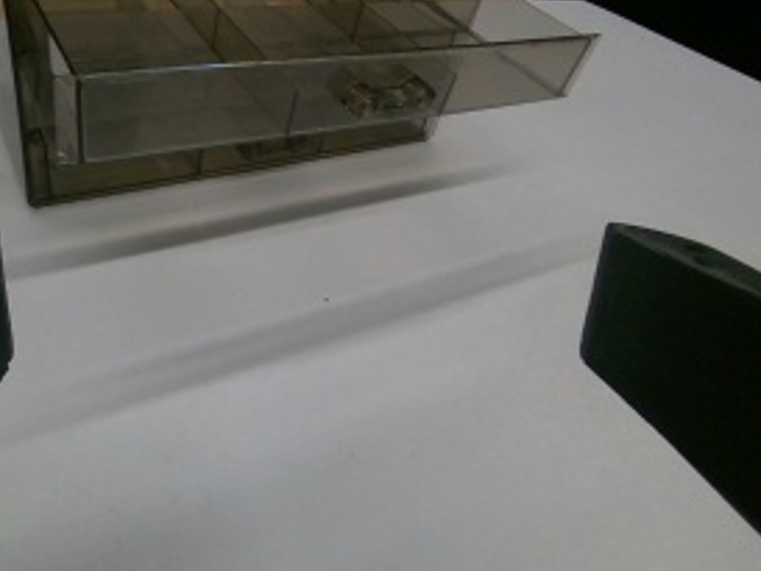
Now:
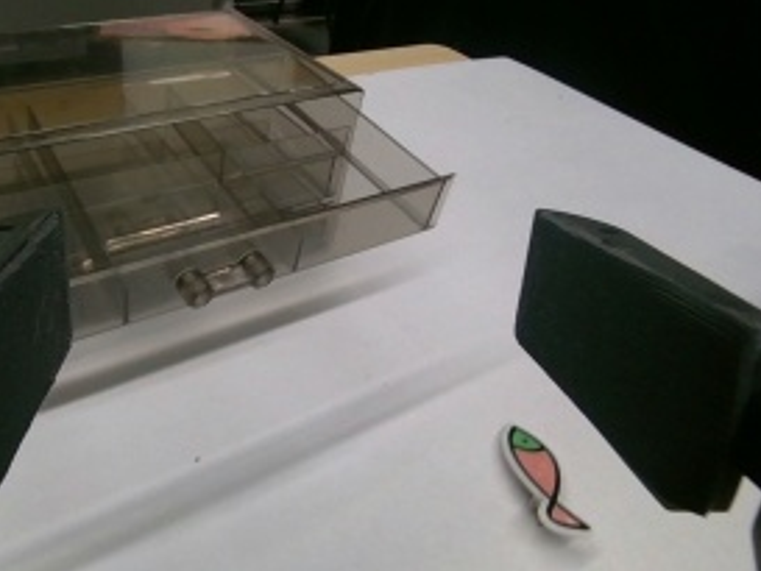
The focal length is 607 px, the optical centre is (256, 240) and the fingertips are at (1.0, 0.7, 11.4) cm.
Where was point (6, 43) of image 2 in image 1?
out of view
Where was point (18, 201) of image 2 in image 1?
[165, 23]
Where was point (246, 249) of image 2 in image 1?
[406, 74]
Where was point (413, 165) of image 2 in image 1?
[550, 24]
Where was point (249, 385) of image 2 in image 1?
[369, 244]
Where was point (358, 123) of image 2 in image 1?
out of view
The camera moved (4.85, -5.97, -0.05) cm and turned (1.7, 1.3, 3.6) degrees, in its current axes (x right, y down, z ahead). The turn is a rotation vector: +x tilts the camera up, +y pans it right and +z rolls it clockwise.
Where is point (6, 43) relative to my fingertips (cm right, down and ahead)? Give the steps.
Same point in image 1: out of view, so can't triangulate
Depth ~ 31.3 cm
Right of the camera = (x - centre x) * depth / focal length = (6 - 256) * 31.3 / 607 = -12.9 cm
Down from the camera = (y - centre y) * depth / focal length = (43 - 240) * 31.3 / 607 = -10.2 cm
Offset = (right, down, depth) - fingertips = (-12.9, -10.2, 31.3) - (1.0, 0.7, 11.4) = (-13.9, -10.9, 19.9) cm
Between the fingers? no
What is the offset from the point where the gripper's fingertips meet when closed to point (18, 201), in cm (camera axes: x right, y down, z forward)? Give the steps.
Same point in image 1: (165, 23)
Lens distortion: small
Corrected for the turn = (165, 23) rotated by (-1.7, -1.3, -3.6) degrees = (139, 49)
Shift in y = 49 - 201 = -152 px
Pixels from centre = 49 - 240 = -191 px
Depth = (focal length * move down - pixels from centre * move ahead) / shift = (607 * (-5.97) - (-191) * (-0.05)) / (-152) = (-3623.79 - 9.55) / (-152) = -3633.34 / (-152) = 23.9 cm
Right of the camera = (x - centre x) * depth / focal length = (18 - 256) * 23.9 / 607 = -9.4 cm
Down from the camera = (y - centre y) * depth / focal length = (201 - 240) * 23.9 / 607 = -1.5 cm
Offset = (right, down, depth) - fingertips = (-9.4, -1.5, 23.9) - (1.0, 0.7, 11.4) = (-10.4, -2.2, 12.5) cm
Between the fingers? no
